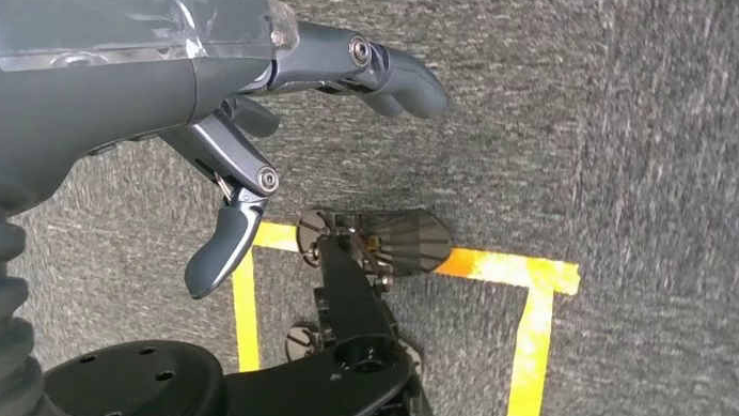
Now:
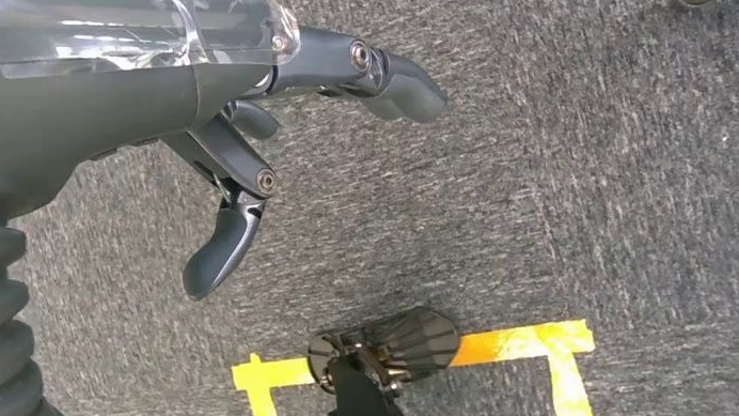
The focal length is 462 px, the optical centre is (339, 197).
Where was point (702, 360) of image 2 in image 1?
[671, 330]
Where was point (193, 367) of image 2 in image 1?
[181, 206]
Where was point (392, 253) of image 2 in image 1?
[411, 150]
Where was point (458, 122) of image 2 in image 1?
[529, 28]
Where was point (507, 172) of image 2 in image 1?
[561, 99]
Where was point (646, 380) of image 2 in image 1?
[612, 332]
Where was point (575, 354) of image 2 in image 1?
[555, 293]
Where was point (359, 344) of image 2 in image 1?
[352, 229]
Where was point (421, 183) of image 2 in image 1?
[465, 85]
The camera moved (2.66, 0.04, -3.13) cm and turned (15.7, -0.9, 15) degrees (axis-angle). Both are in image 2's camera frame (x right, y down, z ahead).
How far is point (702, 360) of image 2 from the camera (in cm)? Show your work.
Same point in image 1: (671, 330)
Lens distortion: small
With the camera's turn undone = (671, 330) rotated by (-15.7, 0.9, -15) degrees = (759, 376)
Parallax in x = 759 - 702 = 57 px
Pixels from centre = 759 - 339 = 420 px
Depth = (focal length · move right - pixels from centre · move ahead) / parallax = (462 · 2.66 - 420 · (-3.13)) / 57 = (1228.92 - (-1314.6)) / 57 = 2543.52 / 57 = 44.6 cm
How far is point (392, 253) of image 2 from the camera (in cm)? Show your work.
Same point in image 1: (411, 150)
Lens distortion: small
With the camera's turn undone = (411, 150) rotated by (-15.7, 0.9, -15) degrees = (421, 258)
Parallax in x = 421 - 392 = 29 px
Pixels from centre = 421 - 339 = 82 px
Depth = (focal length · move right - pixels from centre · move ahead) / parallax = (462 · 2.66 - 82 · (-3.13)) / 29 = (1228.92 - (-256.66)) / 29 = 1485.58 / 29 = 51.2 cm
